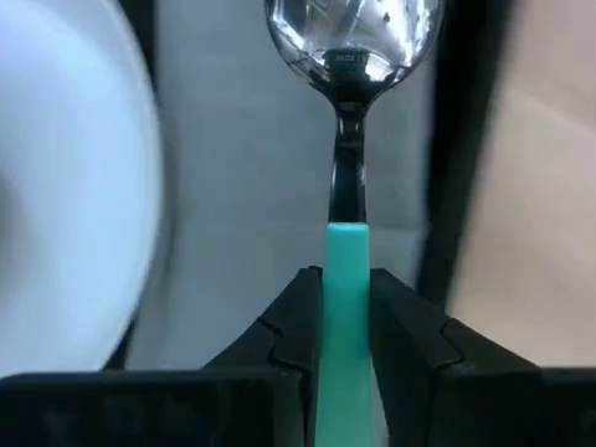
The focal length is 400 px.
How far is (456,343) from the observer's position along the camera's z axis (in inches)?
2.57

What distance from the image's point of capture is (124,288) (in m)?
0.180

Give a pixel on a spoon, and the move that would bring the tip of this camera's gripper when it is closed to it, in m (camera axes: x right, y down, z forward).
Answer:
(347, 75), offset (-0.002, -0.055, -0.008)

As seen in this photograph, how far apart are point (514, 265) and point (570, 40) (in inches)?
3.67

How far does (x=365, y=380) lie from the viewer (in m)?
0.102

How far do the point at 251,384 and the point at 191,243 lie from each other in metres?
0.154

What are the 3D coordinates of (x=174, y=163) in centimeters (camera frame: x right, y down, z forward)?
(-5.5, -2.7, 18.3)

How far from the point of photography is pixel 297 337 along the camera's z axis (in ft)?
0.226

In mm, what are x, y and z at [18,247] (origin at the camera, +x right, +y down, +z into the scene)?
(-124, 11, 182)

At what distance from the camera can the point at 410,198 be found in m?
0.162

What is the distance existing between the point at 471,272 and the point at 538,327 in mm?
35

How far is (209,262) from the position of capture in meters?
0.183

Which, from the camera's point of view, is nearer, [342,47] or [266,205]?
[342,47]

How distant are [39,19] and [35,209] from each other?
85mm

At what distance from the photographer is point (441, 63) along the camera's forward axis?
0.158 meters

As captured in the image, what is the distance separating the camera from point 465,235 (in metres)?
0.163

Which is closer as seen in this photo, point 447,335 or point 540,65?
point 447,335
